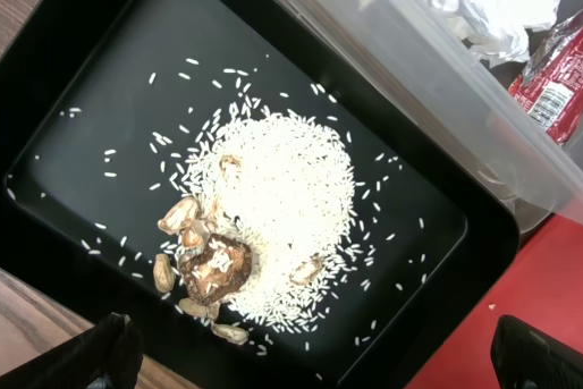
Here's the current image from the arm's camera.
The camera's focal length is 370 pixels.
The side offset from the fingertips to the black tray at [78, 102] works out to 0.134 metres left.
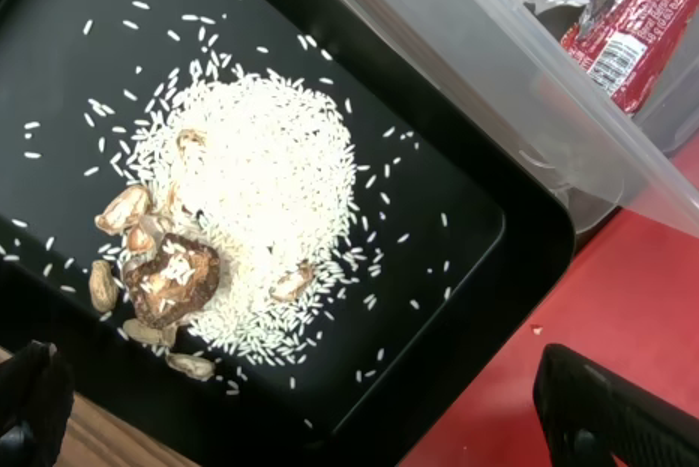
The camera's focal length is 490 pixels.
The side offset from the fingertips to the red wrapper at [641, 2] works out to 0.153 metres right.
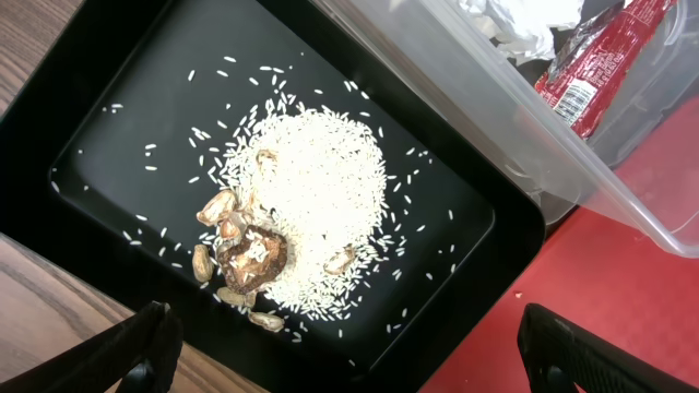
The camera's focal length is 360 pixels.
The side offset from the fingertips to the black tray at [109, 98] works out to 0.140 metres left.
